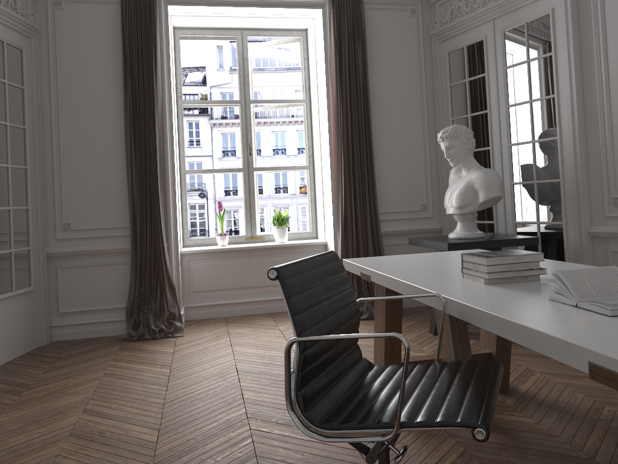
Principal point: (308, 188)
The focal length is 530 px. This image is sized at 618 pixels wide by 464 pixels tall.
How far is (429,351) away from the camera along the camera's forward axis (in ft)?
12.5

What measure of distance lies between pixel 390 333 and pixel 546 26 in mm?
3742

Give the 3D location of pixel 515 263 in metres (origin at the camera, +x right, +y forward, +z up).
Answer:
(0.80, 2.08, -0.29)

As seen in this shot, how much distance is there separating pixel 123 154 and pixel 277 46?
179 inches

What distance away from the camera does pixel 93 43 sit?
485cm

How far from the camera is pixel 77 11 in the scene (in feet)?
15.8

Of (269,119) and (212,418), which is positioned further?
(269,119)

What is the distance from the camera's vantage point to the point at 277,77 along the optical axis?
8751mm

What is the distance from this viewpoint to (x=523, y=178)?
14.7 ft

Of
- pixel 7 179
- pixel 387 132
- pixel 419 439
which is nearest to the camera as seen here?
pixel 419 439

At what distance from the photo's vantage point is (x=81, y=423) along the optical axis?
281 centimetres

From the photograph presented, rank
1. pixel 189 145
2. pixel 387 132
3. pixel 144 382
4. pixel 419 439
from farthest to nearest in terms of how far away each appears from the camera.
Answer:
pixel 189 145 > pixel 387 132 > pixel 144 382 > pixel 419 439

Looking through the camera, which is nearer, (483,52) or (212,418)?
(212,418)

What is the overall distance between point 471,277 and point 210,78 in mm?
7084

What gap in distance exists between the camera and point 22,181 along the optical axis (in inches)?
172

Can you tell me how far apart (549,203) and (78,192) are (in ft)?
13.2

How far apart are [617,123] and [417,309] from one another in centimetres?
246

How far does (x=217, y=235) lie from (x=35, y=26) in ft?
8.25

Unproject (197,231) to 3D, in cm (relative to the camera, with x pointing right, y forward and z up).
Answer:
(-176, 840, -67)

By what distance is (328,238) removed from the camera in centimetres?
546

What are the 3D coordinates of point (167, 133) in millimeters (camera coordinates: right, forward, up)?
(-1300, 4900, 503)

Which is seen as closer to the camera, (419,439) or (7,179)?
(419,439)

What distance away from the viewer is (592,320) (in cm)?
142
